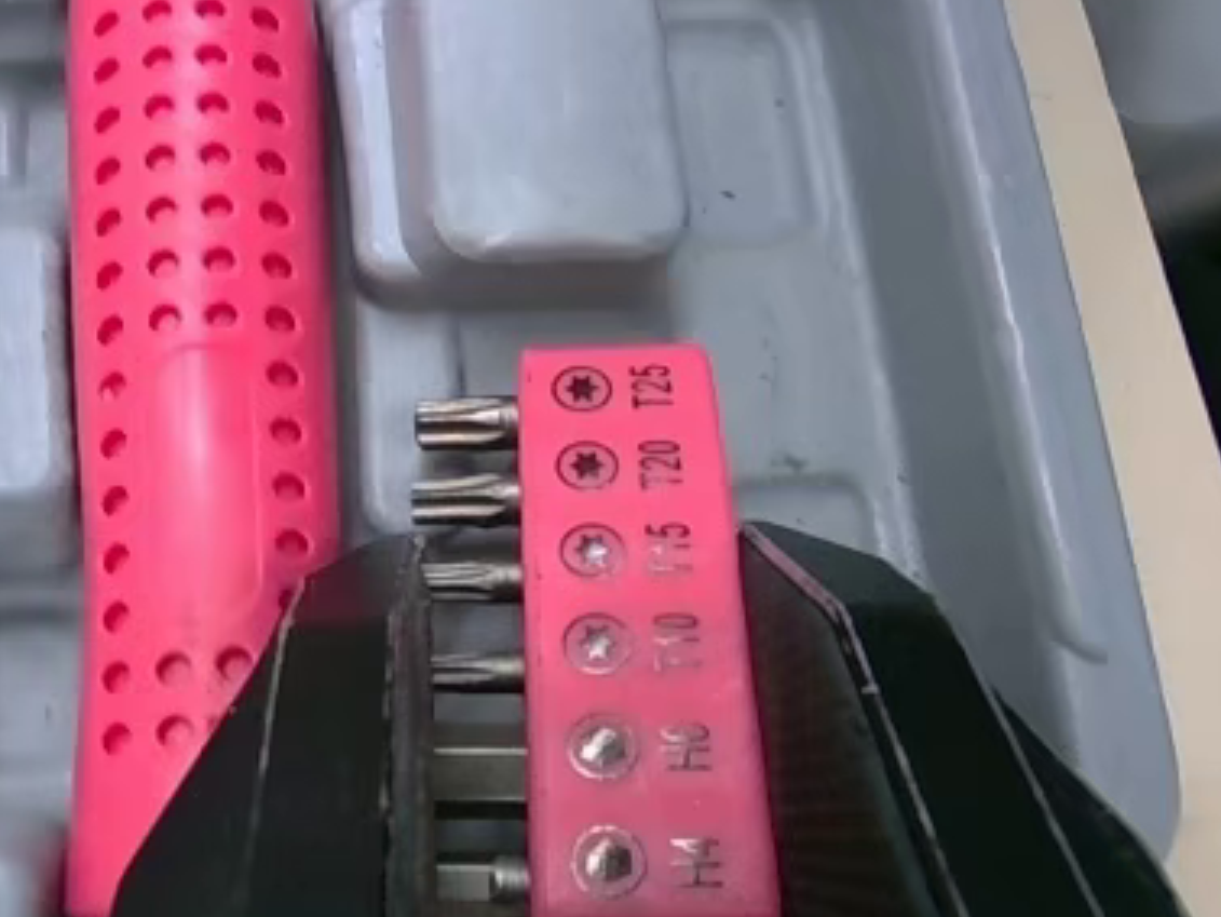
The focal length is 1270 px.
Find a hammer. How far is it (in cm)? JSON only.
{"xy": [195, 345], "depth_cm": 9.9}
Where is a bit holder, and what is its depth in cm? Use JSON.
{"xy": [620, 704], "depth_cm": 8.9}
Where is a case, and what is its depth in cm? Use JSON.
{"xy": [1041, 406], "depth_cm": 10.4}
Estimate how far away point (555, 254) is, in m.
0.103
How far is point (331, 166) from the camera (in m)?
0.113
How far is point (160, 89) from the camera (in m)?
0.103
